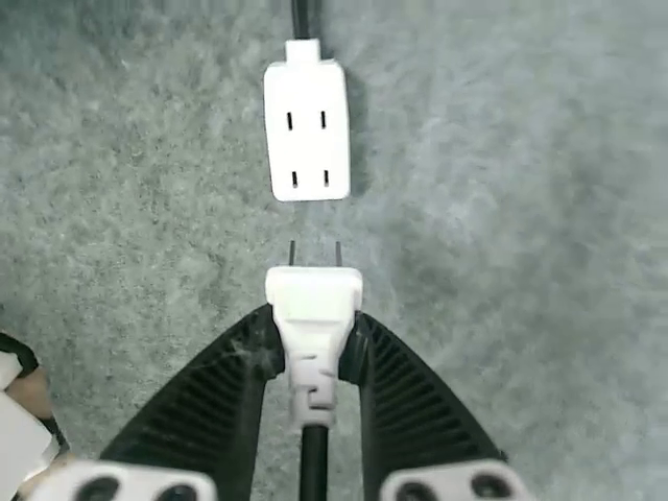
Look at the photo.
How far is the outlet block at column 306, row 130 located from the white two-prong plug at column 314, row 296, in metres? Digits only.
0.079
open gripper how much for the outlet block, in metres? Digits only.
0.030
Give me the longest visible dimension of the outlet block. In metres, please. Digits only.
0.057
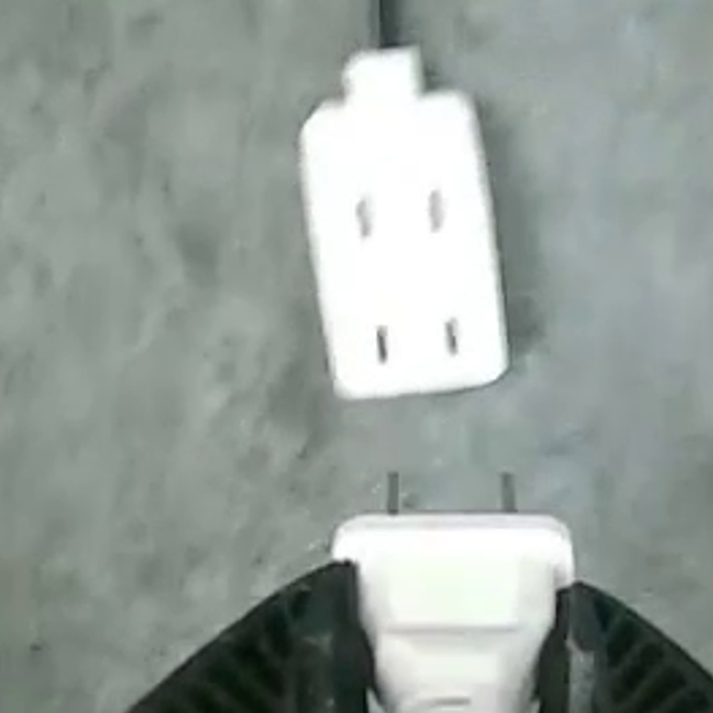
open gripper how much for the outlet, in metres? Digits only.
0.031
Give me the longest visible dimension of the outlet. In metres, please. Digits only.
0.057
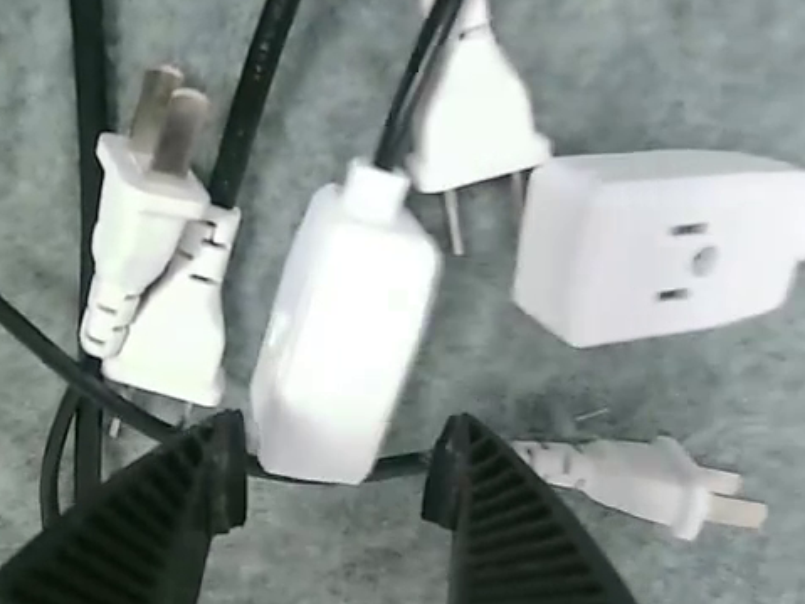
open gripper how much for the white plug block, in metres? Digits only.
0.028
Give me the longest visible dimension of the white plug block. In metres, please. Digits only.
0.058
